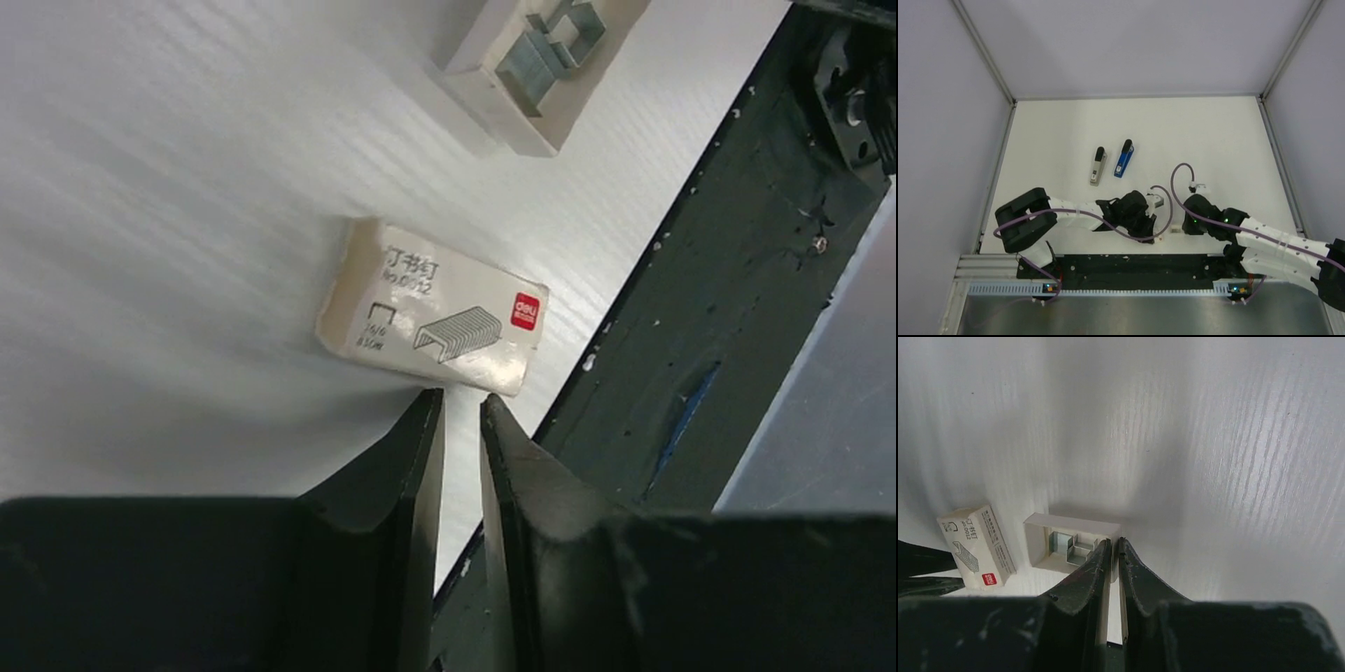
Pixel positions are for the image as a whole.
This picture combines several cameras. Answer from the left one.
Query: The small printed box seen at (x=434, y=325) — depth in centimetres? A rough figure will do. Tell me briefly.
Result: It's roughly 13 cm from the lens.
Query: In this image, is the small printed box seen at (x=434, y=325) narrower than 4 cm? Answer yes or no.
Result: yes
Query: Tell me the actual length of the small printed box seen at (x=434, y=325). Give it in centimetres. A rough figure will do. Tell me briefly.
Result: I make the small printed box seen at (x=434, y=325) about 5 cm.
